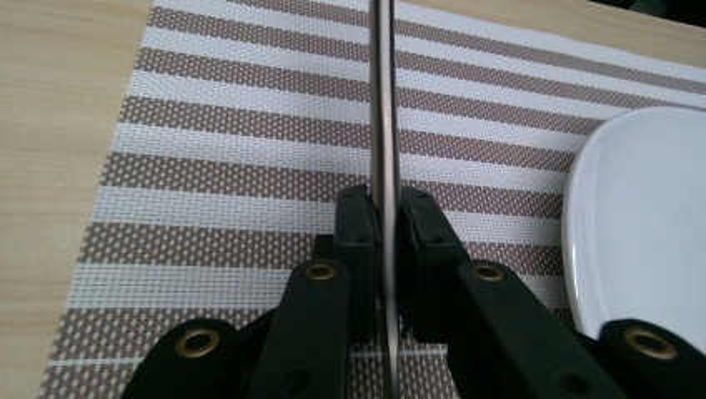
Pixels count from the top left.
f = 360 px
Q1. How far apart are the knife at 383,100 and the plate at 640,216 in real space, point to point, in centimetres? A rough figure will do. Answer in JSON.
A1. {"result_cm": 12}

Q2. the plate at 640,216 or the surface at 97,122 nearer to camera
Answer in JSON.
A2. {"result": "surface at 97,122"}

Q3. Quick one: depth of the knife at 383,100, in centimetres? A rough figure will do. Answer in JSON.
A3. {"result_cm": 9}

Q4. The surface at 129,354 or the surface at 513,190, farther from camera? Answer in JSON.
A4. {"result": "surface at 513,190"}

